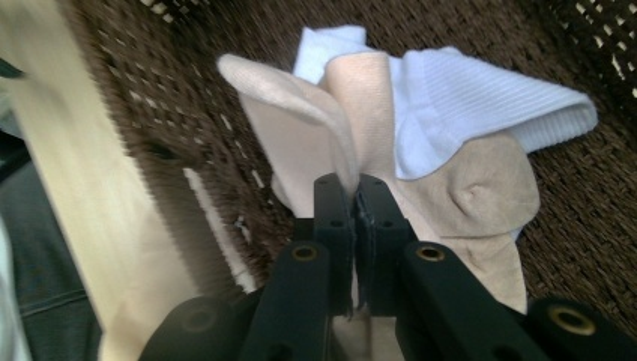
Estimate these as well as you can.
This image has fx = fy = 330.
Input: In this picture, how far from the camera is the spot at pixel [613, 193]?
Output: 20.4 centimeters
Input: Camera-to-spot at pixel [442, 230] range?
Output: 19.8 centimeters
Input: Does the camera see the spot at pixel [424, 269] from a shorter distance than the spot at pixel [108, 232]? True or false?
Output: true
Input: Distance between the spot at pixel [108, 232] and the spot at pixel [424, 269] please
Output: 28.2 centimeters
